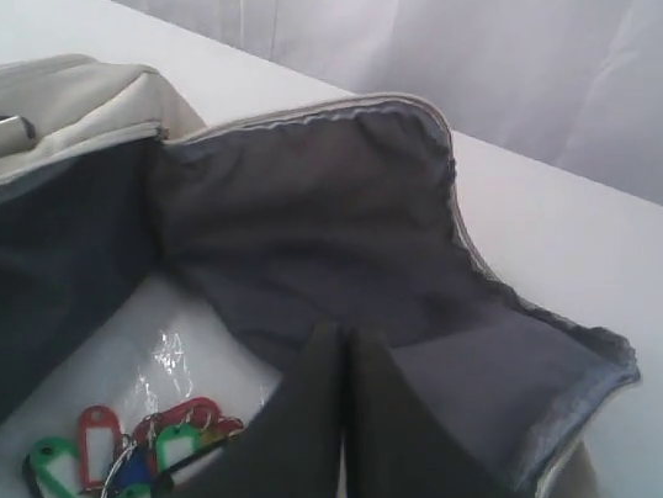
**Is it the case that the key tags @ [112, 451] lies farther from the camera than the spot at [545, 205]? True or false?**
false

